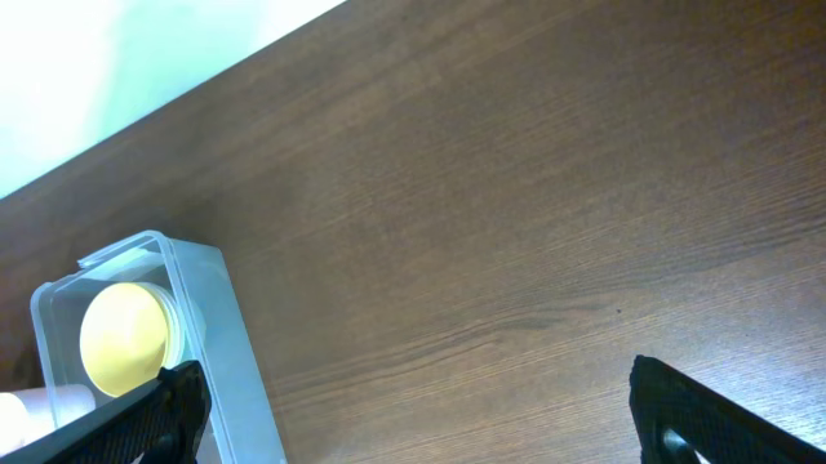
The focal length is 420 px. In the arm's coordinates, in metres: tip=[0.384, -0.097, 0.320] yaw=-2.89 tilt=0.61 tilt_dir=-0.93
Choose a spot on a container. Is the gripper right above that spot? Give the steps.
Container: at (176, 264)
Spot straight below the gripper: (496, 307)
Error right in the picture: about -0.302 m
Error up in the picture: about 0.038 m
Picture right, in the arm's axes = (cos(yaw), sin(yaw)) = (cos(-2.89), sin(-2.89)) = (-0.969, -0.249)
Picture up, in the arm's axes = (-sin(yaw), cos(yaw)) = (0.249, -0.969)
Move = error right * picture right + error up * picture up = -0.302 * (-0.969, -0.249) + 0.038 * (0.249, -0.969) = (0.302, 0.038) m
Goal = tip + move = (0.384, -0.097) + (0.302, 0.038) = (0.686, -0.059) m
Distance to move = sqrt(0.302^2 + 0.038^2) = 0.304 m
Lined up (within 0.02 m)? 0.304 >= 0.02, so no
